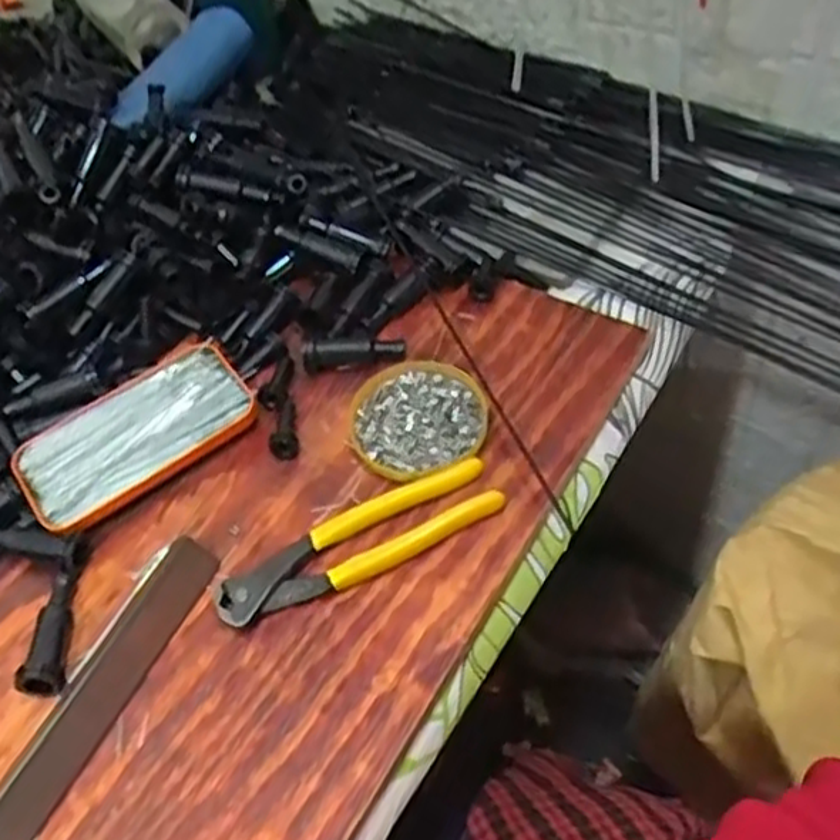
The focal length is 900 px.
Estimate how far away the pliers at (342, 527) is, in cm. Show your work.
Opposite edges: (220, 619), (475, 457)
True size across the view ≈ 17.0 cm
Size in pixels = √((475 − 220)² + (619 − 457)²) = 302 px
Distance from the camera = focal length × true size / size in pixels = 900 × 17.0 / 302 = 50.7 cm
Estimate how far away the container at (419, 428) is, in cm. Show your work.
Opposite edges: (350, 421), (489, 421)
True size across the view ≈ 8.5 cm
Size in pixels = 489 − 350 = 139 px
Distance from the camera = focal length × true size / size in pixels = 900 × 8.5 / 139 = 55.0 cm
